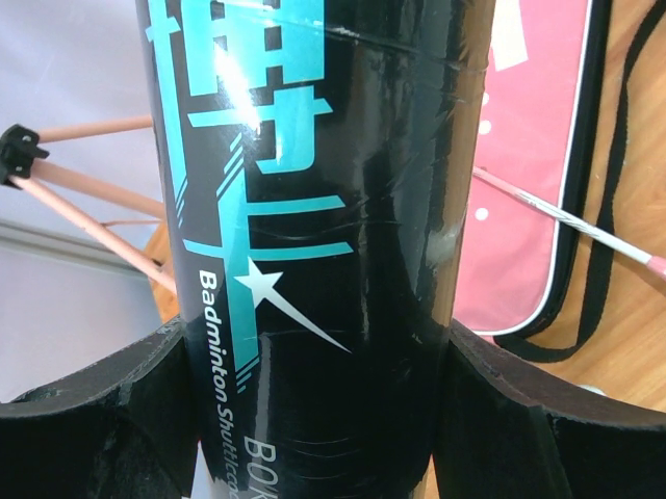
| pixel (219, 479) depth (from camera) | 10.2 cm. |
| camera range to pixel (362, 117) | 6.5 cm. |
| greater camera distance (pixel (405, 321), pixel (461, 334)) | Pixel (461, 334). |
| estimated depth of pixel (226, 128) | 6.6 cm. |
| farther item, pixel (275, 393) vs pixel (20, 205) | Pixel (20, 205). |
